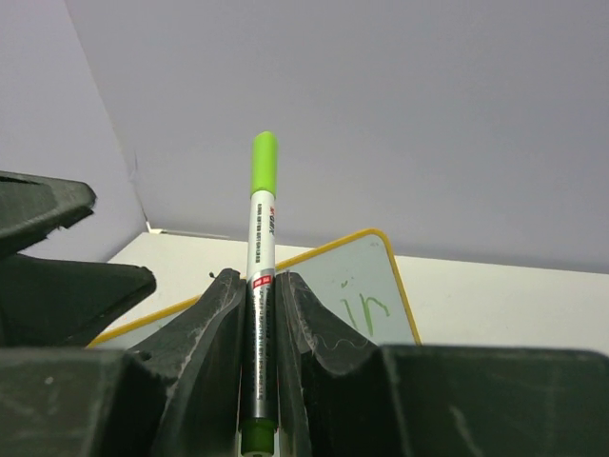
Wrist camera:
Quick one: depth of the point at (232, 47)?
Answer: 64.6 cm
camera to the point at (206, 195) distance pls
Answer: 83.1 cm
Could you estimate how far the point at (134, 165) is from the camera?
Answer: 86.0 cm
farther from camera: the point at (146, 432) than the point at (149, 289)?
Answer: no
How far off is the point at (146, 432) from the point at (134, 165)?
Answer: 90.8 cm
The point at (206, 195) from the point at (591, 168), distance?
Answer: 63.3 cm
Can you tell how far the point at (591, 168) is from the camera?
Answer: 57.0 cm
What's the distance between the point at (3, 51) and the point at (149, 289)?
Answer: 65.8 cm
